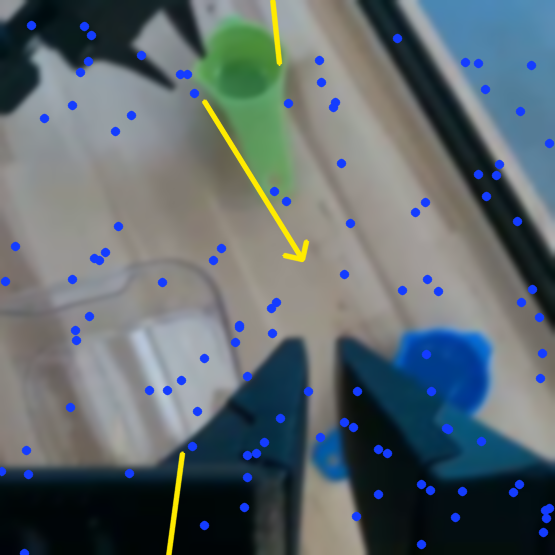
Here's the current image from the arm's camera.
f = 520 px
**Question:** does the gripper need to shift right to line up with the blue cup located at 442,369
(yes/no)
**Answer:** yes

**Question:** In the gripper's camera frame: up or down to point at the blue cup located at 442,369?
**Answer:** down

